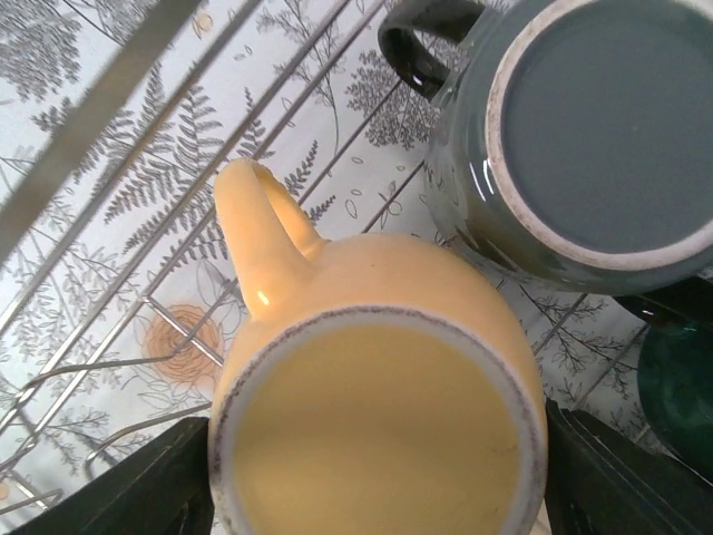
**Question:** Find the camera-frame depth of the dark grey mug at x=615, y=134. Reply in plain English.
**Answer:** 115 mm.

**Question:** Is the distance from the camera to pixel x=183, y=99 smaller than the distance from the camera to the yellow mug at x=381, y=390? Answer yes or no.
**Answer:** no

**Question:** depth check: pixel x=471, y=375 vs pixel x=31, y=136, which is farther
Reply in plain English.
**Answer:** That would be pixel x=31, y=136.

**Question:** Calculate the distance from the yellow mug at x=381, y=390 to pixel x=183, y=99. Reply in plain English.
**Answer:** About 213 mm apart.

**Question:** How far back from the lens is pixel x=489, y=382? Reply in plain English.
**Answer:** The camera is 76 mm from pixel x=489, y=382.

